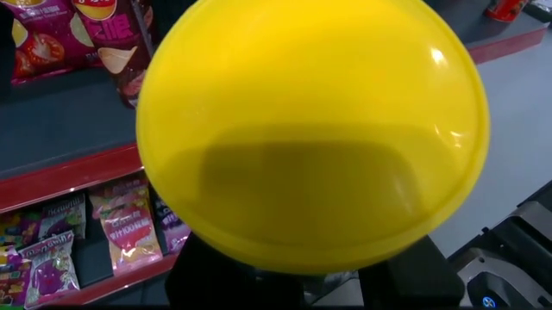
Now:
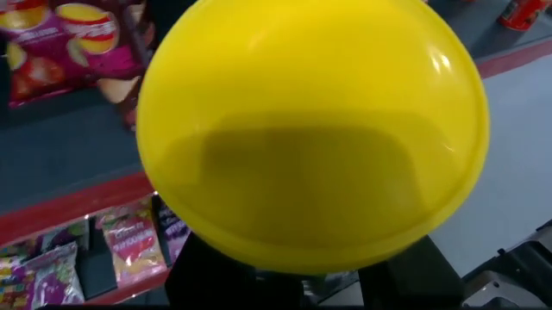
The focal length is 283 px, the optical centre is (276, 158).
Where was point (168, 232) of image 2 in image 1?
[165, 222]
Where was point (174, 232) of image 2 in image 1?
[171, 221]
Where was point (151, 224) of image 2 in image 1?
[148, 213]
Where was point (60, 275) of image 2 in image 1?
[56, 263]
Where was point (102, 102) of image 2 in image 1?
[102, 80]
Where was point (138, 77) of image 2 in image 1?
[136, 48]
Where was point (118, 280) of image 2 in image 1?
[114, 268]
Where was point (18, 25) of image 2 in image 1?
[22, 2]
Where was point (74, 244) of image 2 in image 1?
[71, 232]
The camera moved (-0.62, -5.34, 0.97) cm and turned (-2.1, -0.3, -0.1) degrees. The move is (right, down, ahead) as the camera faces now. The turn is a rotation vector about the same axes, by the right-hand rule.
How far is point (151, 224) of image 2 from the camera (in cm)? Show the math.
Match in image 1: (148, 213)
Lens distortion: small
Corrected for the turn = (148, 213) rotated by (2.1, 0.3, 0.1) degrees = (151, 202)
Disparity in y = 202 - 224 = -22 px
Pixels from centre = 202 - 158 = 44 px
Depth = (focal length * move down - pixels from centre * move ahead) / disparity = (283 * (-5.34) - 44 * 0.97) / (-22) = (-1511.22 - 42.68) / (-22) = -1553.9 / (-22) = 70.6 cm
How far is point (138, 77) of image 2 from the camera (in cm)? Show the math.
Match in image 1: (136, 48)
Lens distortion: small
Corrected for the turn = (136, 48) rotated by (2.1, 0.3, 0.1) degrees = (136, 36)
Disparity in y = 36 - 77 = -41 px
Pixels from centre = 36 - 158 = -122 px
Depth = (focal length * move down - pixels from centre * move ahead) / disparity = (283 * (-5.34) - (-122) * 0.97) / (-41) = (-1511.22 - (-118.34)) / (-41) = -1392.88 / (-41) = 34.0 cm
